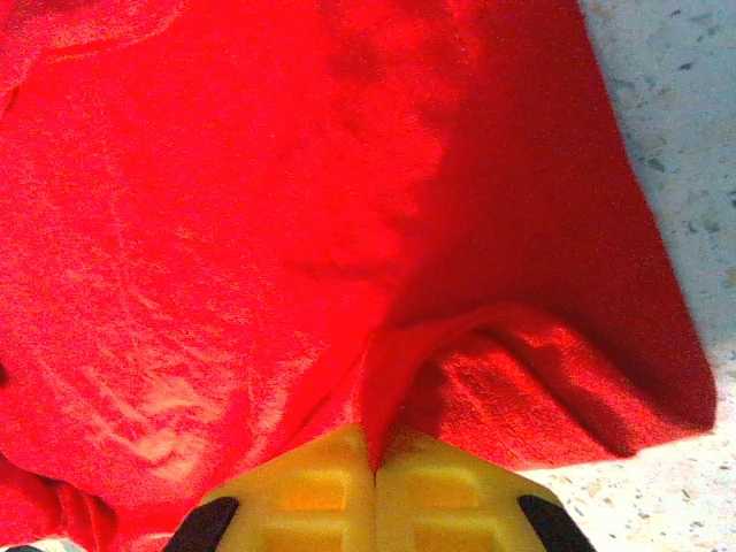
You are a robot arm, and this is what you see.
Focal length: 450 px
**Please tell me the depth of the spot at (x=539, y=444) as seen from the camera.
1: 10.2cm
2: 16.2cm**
1

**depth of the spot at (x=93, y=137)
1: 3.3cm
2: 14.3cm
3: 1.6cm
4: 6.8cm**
2

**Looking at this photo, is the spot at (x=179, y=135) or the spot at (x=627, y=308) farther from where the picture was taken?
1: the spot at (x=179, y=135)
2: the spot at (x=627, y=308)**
1

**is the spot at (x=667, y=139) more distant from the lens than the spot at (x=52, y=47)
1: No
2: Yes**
1

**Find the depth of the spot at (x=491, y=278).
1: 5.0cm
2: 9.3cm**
2

